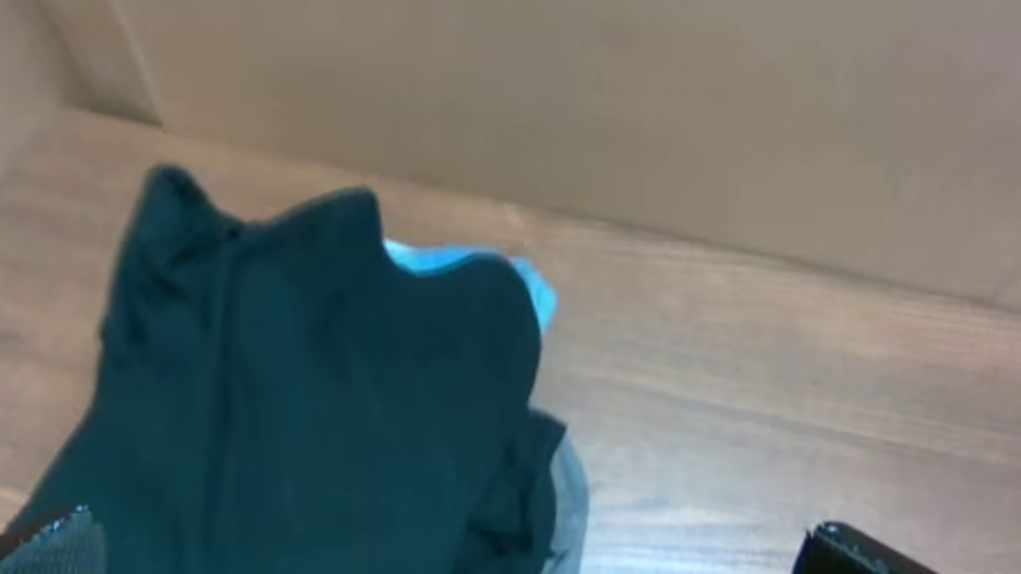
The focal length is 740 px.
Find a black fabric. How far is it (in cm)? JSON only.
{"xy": [303, 457], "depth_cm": 35.2}
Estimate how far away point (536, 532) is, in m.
0.398
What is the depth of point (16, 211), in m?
0.688
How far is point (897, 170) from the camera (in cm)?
57.8
